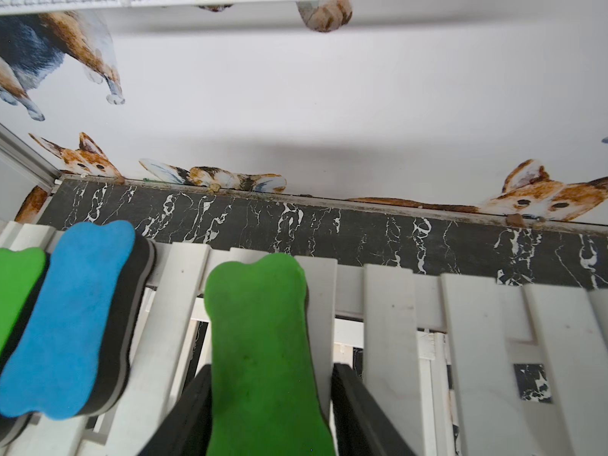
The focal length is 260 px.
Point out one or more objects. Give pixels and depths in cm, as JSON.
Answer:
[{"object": "green whiteboard eraser", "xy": [259, 335], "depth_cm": 8.4}]

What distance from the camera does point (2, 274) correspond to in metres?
0.096

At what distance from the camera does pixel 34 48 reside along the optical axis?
0.303m

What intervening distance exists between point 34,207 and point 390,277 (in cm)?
73.9

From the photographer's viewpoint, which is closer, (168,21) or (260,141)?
(168,21)

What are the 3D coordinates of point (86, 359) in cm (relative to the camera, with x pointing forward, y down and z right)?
(8.2, 4.3, -7.7)

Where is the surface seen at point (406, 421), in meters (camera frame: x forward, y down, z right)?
(0.092, 0.062, 0.035)

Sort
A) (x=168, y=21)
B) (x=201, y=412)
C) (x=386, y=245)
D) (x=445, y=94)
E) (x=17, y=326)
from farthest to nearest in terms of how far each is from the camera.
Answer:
(x=386, y=245) → (x=445, y=94) → (x=168, y=21) → (x=17, y=326) → (x=201, y=412)

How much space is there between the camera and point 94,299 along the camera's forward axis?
0.299 ft

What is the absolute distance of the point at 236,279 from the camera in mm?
94

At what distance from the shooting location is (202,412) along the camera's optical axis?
0.220 ft

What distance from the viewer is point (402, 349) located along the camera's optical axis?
0.102 metres

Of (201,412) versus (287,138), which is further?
(287,138)

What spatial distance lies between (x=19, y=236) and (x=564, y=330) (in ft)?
0.838

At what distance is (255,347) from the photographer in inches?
3.24

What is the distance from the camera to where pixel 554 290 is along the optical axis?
11.2cm

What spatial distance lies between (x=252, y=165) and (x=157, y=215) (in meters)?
0.206

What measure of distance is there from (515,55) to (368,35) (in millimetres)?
138
